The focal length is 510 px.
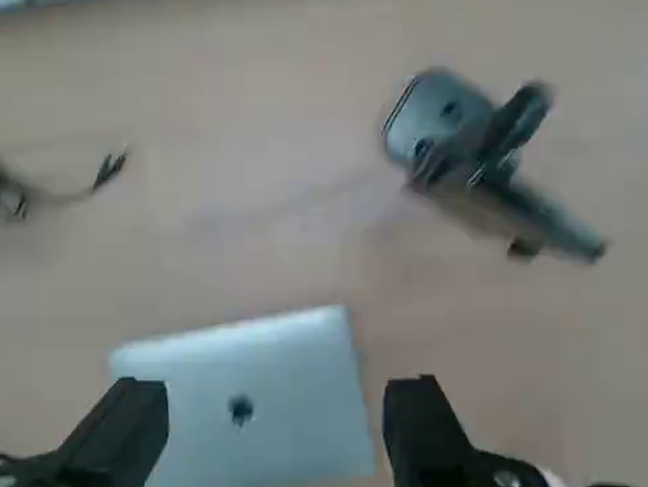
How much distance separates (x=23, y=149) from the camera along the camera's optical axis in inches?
24.58

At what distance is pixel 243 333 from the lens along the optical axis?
2.063 ft

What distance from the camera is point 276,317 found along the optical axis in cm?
63.7

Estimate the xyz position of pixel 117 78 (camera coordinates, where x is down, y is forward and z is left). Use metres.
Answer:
(-0.207, 0.621, 0.258)

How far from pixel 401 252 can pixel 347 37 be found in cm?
27.4

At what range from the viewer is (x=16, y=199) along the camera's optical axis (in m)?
0.628

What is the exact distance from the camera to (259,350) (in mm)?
629

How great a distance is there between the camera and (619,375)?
0.647 metres

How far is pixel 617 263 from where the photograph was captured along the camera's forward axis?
2.101 ft

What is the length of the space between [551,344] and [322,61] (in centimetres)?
45.4

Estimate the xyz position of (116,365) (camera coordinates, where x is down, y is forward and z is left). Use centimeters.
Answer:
(15.2, 63.2, 26.0)

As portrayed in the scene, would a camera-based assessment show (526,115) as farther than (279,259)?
No

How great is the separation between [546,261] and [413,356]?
203 mm

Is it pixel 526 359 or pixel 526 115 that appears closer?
pixel 526 115

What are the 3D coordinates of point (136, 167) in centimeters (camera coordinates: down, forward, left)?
(-9.5, 62.7, 23.5)

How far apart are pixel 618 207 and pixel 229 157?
0.488m

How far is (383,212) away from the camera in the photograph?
2.079 ft

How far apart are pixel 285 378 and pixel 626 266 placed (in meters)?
0.446

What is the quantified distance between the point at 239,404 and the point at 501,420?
32.8 cm

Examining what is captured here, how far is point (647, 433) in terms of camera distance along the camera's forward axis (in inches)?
25.65
